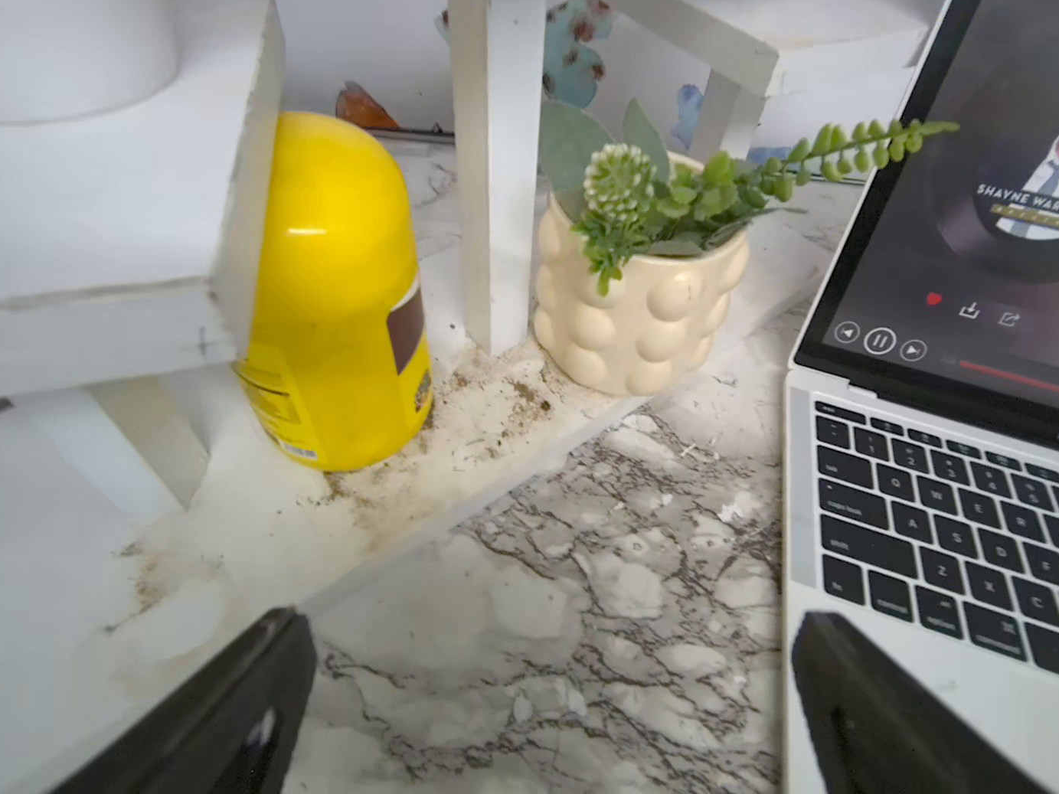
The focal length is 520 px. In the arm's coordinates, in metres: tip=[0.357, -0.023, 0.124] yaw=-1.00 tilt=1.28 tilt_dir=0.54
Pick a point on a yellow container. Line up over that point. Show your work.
Yellow container: at (337, 367)
Going straight down, the gripper lands at: (520, 763)
Gap right in the image ≈ -0.071 m
Gap up in the image ≈ 0.089 m
Image right, in the arm's axes = (cos(yaw), sin(yaw)) = (cos(-1.00), sin(-1.00)) = (0.540, -0.841)
Image up, in the arm's axes = (-sin(yaw), cos(yaw)) = (0.841, 0.540)
Move = gap right * image right + gap up * image up = -0.071 * (0.540, -0.841) + 0.089 * (0.841, 0.540) = (0.037, 0.108) m
Goal = tip + move = (0.357, -0.023) + (0.037, 0.108) = (0.394, 0.085) m
Length of the move = sqrt(0.037^2 + 0.108^2) = 0.114 m
Lined up to begin with (within 0.02 m)? 0.114 >= 0.02, so no
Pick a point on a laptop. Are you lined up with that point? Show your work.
Laptop: at (1031, 435)
Going straight down, the gripper lands at: (520, 763)
Gap right in the image ≈ 0.259 m
Gap up in the image ≈ 0.127 m
Image right, in the arm's axes = (cos(yaw), sin(yaw)) = (cos(-1.00), sin(-1.00)) = (0.540, -0.841)
Image up, in the arm's axes = (-sin(yaw), cos(yaw)) = (0.841, 0.540)
Move = gap right * image right + gap up * image up = 0.259 * (0.540, -0.841) + 0.127 * (0.841, 0.540) = (0.247, -0.149) m
Goal = tip + move = (0.357, -0.023) + (0.247, -0.149) = (0.604, -0.172) m
Length of the move = sqrt(0.247^2 + (-0.149)^2) = 0.288 m
Lined up (within 0.02 m)? 0.288 >= 0.02, so no
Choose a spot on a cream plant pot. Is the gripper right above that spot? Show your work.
Cream plant pot: at (628, 339)
Going straight down, the gripper lands at: (520, 763)
Gap right in the image ≈ 0.039 m
Gap up in the image ≈ 0.132 m
Image right, in the arm's axes = (cos(yaw), sin(yaw)) = (cos(-1.00), sin(-1.00)) = (0.540, -0.841)
Image up, in the arm's axes = (-sin(yaw), cos(yaw)) = (0.841, 0.540)
Move = gap right * image right + gap up * image up = 0.039 * (0.540, -0.841) + 0.132 * (0.841, 0.540) = (0.132, 0.038) m
Goal = tip + move = (0.357, -0.023) + (0.132, 0.038) = (0.489, 0.015) m
Length of the move = sqrt(0.132^2 + 0.038^2) = 0.137 m
Lined up (within 0.02 m)? 0.137 >= 0.02, so no
